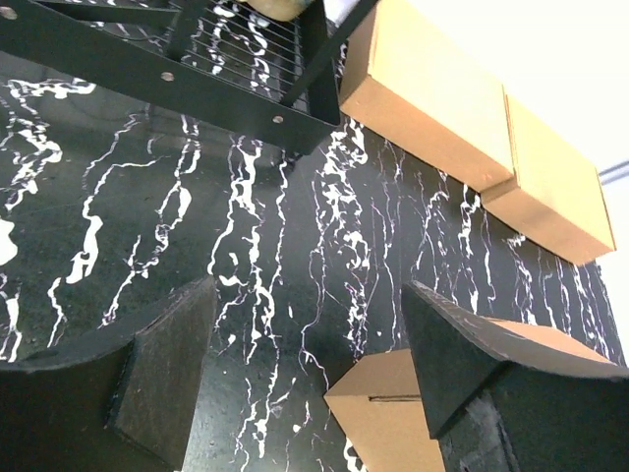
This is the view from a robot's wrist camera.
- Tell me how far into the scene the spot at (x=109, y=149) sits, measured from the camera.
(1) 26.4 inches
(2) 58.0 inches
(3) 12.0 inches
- (3) 12.0 inches
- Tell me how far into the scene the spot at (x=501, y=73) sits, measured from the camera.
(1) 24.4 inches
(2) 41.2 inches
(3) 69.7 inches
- (1) 24.4 inches
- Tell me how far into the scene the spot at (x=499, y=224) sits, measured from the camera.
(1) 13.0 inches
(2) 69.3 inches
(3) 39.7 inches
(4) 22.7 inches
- (4) 22.7 inches
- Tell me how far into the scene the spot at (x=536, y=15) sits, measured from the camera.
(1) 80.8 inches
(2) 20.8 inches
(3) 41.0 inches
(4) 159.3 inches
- (2) 20.8 inches
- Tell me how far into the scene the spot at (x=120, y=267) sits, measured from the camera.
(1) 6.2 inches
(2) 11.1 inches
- (2) 11.1 inches
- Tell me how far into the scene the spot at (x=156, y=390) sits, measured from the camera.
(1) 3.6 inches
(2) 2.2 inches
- (1) 3.6 inches
